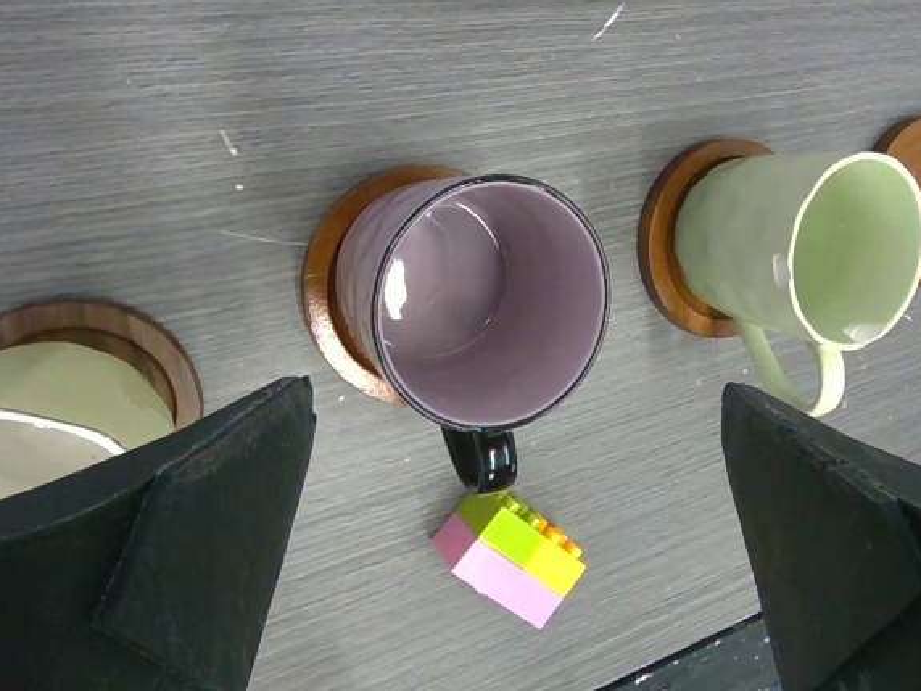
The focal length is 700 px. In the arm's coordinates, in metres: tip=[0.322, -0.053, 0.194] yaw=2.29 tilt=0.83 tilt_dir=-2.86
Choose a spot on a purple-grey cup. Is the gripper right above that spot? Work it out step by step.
Purple-grey cup: pixel (472, 264)
Where the gripper would land: (349, 298)
Error right in the image ~ 0.058 m
Error up in the image ~ 0.013 m
Image right, in the arm's axes = (cos(yaw), sin(yaw)) = (cos(2.29), sin(2.29)) = (-0.659, 0.752)
Image up, in the arm's axes = (-sin(yaw), cos(yaw)) = (-0.752, -0.659)
Move = error right * image right + error up * image up = 0.058 * (-0.659, 0.752) + 0.013 * (-0.752, -0.659) = (-0.048, 0.035) m
Goal = tip + move = (0.322, -0.053) + (-0.048, 0.035) = (0.274, -0.018) m
Distance to move = sqrt((-0.048)**2 + 0.035**2) = 0.059 m
Lined up (within 0.02 m)? 0.059 >= 0.02, so no
